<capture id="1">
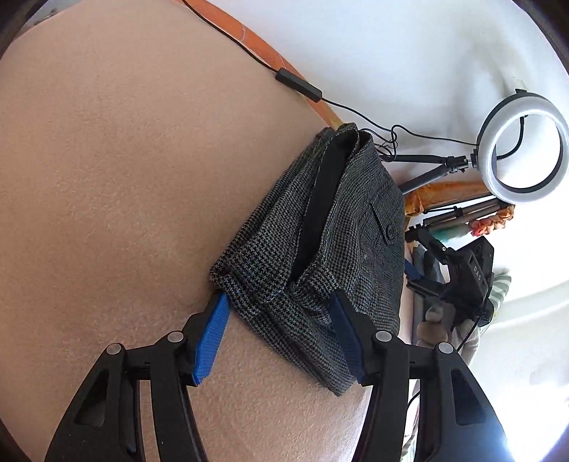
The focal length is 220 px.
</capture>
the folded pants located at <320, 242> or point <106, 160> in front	point <106, 160>
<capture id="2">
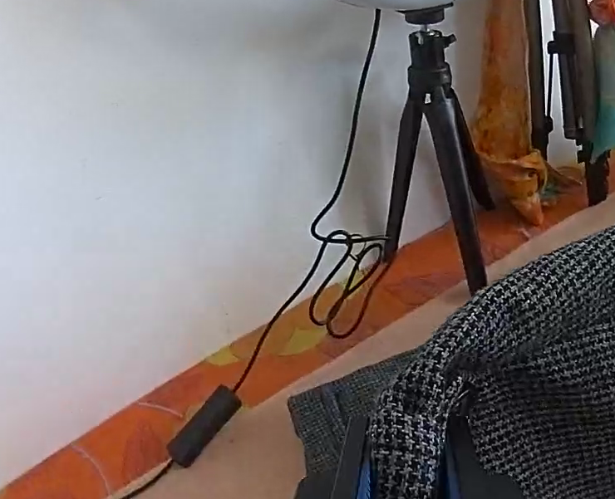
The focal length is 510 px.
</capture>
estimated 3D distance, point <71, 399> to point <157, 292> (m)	0.129
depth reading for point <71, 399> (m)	0.401
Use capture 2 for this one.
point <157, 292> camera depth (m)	0.396
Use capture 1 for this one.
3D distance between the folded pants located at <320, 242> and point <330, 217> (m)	0.026
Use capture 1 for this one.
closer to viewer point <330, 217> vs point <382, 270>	point <330, 217>
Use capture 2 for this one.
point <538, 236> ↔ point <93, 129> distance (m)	0.366
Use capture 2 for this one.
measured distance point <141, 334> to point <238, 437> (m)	0.122
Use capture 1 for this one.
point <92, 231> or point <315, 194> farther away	point <315, 194>
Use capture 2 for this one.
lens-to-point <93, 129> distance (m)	0.326
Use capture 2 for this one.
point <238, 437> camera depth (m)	0.352
